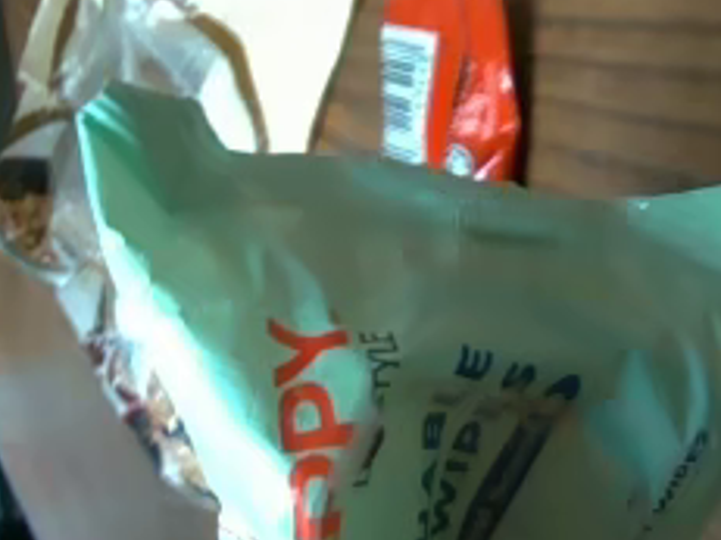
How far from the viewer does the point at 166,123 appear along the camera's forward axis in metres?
0.111

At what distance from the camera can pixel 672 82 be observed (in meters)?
0.130

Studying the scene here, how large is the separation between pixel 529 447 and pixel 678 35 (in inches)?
2.46

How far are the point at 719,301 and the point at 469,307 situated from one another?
0.032m

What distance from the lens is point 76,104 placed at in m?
0.309

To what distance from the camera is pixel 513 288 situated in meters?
0.101

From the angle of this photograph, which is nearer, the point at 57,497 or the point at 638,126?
the point at 638,126

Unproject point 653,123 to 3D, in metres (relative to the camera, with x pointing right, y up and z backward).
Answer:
(0.039, 0.020, -0.134)

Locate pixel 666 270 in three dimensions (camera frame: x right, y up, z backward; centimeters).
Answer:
(3.4, 0.0, -11.1)

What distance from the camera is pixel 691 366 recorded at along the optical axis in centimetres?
10.6

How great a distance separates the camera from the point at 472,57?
0.155 meters

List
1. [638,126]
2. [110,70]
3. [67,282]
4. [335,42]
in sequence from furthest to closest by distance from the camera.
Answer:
[67,282], [110,70], [335,42], [638,126]

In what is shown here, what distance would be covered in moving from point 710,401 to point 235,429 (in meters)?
0.051

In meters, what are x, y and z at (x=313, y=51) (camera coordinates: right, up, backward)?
(-0.009, 0.044, -0.203)

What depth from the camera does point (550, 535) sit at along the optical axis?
0.321 ft

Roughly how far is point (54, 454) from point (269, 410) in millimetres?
518

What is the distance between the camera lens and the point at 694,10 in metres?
0.125

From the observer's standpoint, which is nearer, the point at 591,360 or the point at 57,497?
the point at 591,360

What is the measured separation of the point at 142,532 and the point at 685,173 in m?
0.351

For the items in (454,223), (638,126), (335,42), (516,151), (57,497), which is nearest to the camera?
(454,223)

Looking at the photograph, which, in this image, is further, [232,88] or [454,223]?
[232,88]

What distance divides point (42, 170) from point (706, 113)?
25.6cm

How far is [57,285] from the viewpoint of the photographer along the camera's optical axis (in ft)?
1.108
